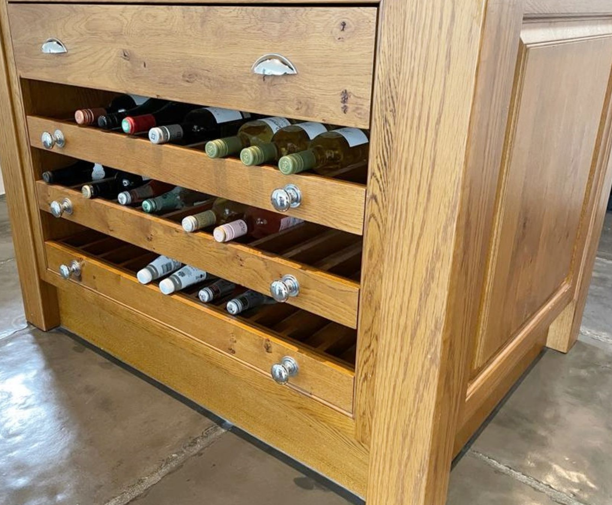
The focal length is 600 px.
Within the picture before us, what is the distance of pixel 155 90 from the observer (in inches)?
41.0

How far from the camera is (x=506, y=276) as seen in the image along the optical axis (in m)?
1.01

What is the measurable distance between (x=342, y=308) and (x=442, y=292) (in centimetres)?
18

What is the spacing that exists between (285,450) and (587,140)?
0.86m

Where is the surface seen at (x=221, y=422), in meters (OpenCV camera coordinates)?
(-0.18, 0.35, 1.25)

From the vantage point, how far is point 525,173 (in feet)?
3.13

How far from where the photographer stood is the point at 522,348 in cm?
119

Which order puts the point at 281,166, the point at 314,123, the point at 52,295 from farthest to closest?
the point at 52,295, the point at 314,123, the point at 281,166

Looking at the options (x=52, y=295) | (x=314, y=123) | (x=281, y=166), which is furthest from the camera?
(x=52, y=295)

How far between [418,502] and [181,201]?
0.76 m

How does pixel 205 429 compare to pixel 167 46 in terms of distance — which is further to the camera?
pixel 205 429

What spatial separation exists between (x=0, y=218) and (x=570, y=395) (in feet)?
6.89

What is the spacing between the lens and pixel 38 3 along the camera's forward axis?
3.97 ft

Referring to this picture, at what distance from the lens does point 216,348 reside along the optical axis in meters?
1.13

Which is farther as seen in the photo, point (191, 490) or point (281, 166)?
point (191, 490)

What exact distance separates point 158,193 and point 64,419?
516 mm

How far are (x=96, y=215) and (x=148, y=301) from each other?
0.22 m

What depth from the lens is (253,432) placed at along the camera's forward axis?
1.20 metres

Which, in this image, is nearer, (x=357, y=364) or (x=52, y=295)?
(x=357, y=364)

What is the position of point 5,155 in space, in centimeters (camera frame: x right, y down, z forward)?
(-72, -23, 144)

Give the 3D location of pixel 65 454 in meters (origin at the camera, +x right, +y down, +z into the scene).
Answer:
(-0.46, 0.39, 1.16)

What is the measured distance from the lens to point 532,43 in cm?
83

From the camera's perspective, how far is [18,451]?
3.83 ft
